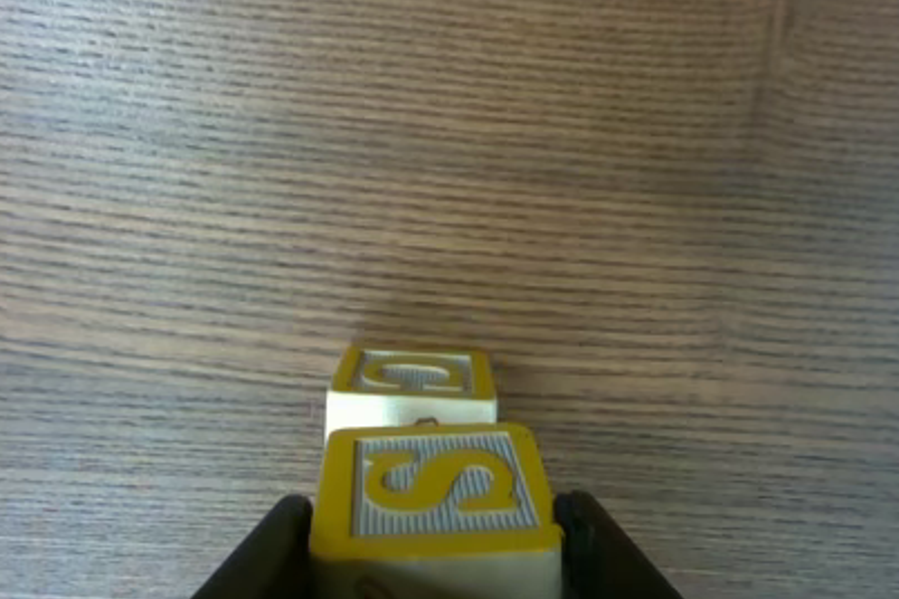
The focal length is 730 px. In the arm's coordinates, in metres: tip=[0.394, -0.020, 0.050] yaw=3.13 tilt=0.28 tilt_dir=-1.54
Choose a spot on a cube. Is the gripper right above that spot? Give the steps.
Cube: at (432, 546)
Going straight down, the gripper lands at: (431, 533)
Offset right in the image ≈ 0.000 m
Offset up in the image ≈ 0.007 m
Image right, in the arm's axes = (cos(yaw), sin(yaw)) = (cos(3.13), sin(3.13)) = (-1.000, 0.012)
Image up, in the arm's axes = (-sin(yaw), cos(yaw)) = (-0.012, -1.000)
Move = offset right × image right + offset up × image up = 0.000 × (-1.000, 0.012) + 0.007 × (-0.012, -1.000) = (0.000, -0.007) m
Goal = tip + move = (0.394, -0.020) + (0.000, -0.007) = (0.394, -0.027) m
Length of the move = √(0.000² + (-0.007)²) = 0.007 m
Lined up (within 0.02 m)? 0.007 < 0.02, so yes
